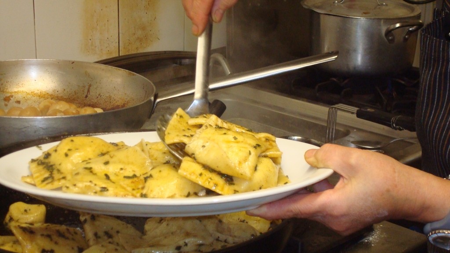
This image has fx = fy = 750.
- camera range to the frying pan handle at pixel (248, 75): 108 centimetres.
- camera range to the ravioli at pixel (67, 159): 79 centimetres.
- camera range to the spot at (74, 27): 133 centimetres.
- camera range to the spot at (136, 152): 80 centimetres.
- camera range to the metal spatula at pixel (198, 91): 99 centimetres.
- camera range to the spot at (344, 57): 142 centimetres.
